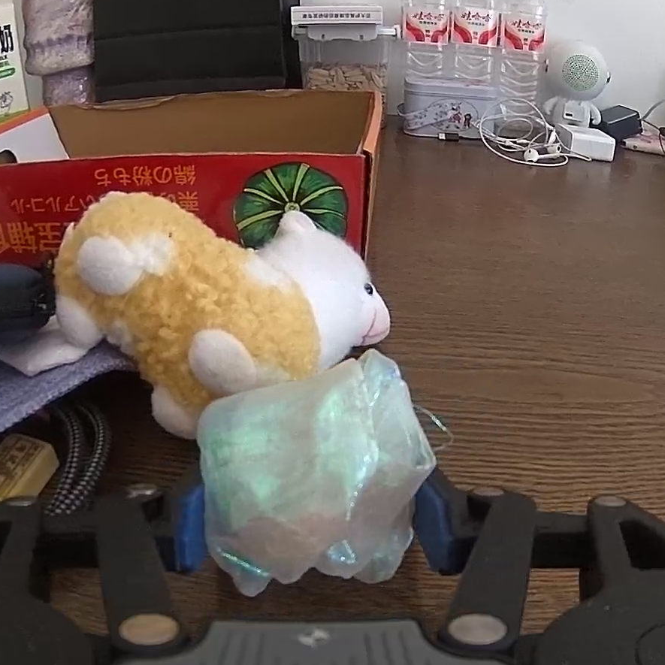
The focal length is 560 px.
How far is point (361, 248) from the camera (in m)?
0.291
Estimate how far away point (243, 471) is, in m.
0.115
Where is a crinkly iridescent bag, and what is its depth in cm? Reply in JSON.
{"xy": [308, 468], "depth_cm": 11.3}
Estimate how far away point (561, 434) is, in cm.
20.2
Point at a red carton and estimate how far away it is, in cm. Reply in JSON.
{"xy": [146, 172], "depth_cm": 27.6}
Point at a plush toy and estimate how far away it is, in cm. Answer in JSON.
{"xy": [210, 310], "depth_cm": 17.0}
